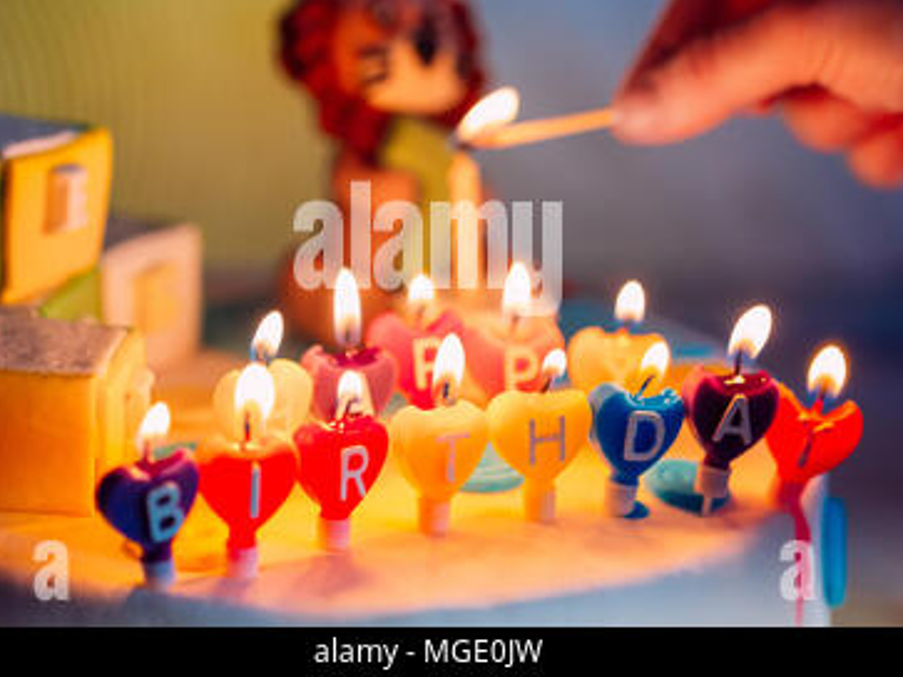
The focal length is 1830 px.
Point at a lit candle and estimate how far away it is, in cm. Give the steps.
Pixel: (250, 469)
Endpoints: (240, 576), (259, 364)
Size in pixels = √((259 - 240)² + (576 - 364)²) = 213 px
Physical size ≈ 4.9 cm
Distance from the camera = focal length × physical size / size in pixels = 1830 × 4.9 / 213 = 42.1 cm
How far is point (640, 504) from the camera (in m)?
0.47
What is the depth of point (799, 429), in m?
0.46
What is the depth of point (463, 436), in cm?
44.0
